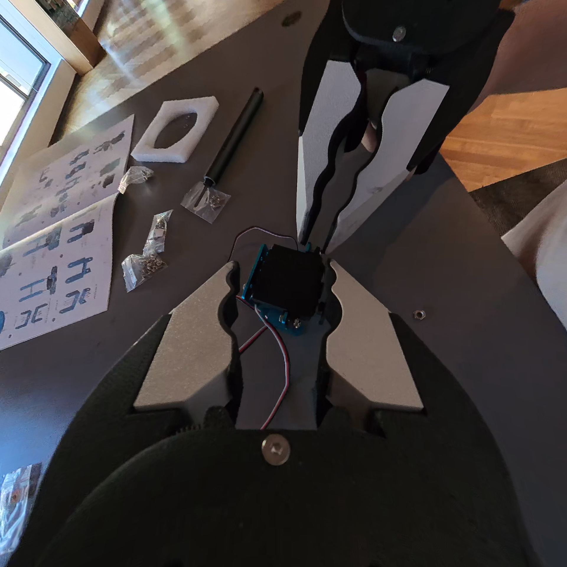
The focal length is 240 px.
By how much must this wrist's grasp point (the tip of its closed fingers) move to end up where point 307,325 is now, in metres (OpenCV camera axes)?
(0.021, 0.049, 0.045)

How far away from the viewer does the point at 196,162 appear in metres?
0.337

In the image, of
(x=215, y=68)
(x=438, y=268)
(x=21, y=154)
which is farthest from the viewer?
(x=21, y=154)

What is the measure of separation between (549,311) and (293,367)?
0.171m

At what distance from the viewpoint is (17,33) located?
379.2 centimetres

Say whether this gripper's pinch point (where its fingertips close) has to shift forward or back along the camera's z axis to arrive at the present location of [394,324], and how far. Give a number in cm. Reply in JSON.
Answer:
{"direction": "back", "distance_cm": 6.6}

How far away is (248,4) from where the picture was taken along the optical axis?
2.954m

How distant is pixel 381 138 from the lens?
5.11 inches

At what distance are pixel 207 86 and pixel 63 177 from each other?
33.6cm

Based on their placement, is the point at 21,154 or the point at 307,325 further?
the point at 21,154

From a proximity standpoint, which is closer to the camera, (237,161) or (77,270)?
(237,161)

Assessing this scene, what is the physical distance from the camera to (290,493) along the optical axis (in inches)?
1.74

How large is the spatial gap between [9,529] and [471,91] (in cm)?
47.7

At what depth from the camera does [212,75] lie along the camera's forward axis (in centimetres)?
41.6

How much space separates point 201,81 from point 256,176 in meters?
0.292

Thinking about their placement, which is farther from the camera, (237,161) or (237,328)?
(237,161)

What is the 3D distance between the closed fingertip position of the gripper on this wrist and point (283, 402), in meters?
0.110

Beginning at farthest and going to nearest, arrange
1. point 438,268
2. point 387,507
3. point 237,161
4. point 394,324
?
1. point 237,161
2. point 438,268
3. point 394,324
4. point 387,507

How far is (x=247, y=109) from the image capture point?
316 millimetres

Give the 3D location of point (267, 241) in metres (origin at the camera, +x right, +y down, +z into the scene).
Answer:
(-0.016, -0.043, 0.244)

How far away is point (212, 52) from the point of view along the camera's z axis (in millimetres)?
448

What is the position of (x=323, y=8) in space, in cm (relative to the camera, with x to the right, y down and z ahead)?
(6.3, -43.2, 37.3)

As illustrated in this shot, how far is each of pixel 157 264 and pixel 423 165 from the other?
27.4cm

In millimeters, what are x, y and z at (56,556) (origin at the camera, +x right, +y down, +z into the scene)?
(-36, 44, 38)

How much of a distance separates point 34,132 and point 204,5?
9.907 feet

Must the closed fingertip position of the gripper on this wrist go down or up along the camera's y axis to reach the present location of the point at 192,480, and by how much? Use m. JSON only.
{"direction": "down", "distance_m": 0.052}

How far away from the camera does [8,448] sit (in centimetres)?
25.7
